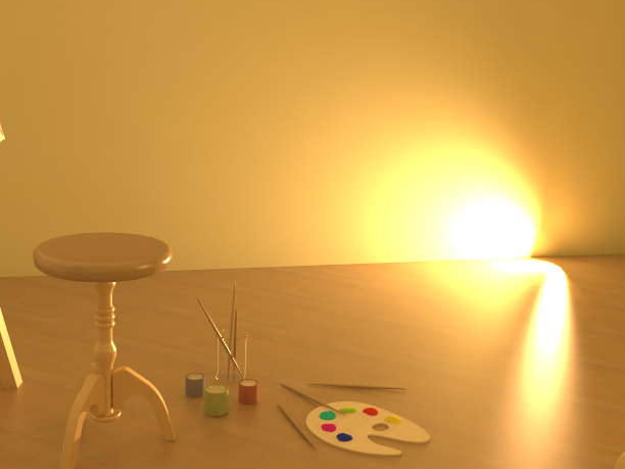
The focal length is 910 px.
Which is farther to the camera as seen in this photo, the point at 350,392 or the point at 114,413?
the point at 350,392

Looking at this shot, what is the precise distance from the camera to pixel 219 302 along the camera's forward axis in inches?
148

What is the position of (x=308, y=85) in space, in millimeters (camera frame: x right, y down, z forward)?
(-15, -684, 4167)

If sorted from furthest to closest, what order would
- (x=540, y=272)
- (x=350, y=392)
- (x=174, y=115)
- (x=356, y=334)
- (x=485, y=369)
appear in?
(x=540, y=272), (x=174, y=115), (x=356, y=334), (x=485, y=369), (x=350, y=392)

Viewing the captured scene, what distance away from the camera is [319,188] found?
4299 millimetres

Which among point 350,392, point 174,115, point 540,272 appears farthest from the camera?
point 540,272

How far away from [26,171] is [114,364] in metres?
1.22

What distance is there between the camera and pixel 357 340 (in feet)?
11.1

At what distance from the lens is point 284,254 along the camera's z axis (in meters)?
4.32

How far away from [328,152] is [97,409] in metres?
2.12

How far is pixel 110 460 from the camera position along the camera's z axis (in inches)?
95.0

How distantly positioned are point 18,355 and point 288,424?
3.38ft

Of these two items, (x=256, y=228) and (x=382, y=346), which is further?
(x=256, y=228)

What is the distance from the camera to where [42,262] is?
2.27m

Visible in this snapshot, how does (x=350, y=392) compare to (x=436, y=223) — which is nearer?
(x=350, y=392)

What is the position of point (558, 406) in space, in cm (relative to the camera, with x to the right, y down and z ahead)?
(79, 55, 286)

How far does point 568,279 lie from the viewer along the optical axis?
4340mm

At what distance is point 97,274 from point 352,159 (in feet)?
7.38

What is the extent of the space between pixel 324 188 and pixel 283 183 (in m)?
0.20

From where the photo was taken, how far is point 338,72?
419 cm

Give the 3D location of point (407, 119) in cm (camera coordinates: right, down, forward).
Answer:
(46, -56, 435)

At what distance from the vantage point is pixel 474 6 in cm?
431

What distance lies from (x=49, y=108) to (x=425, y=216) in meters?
1.83
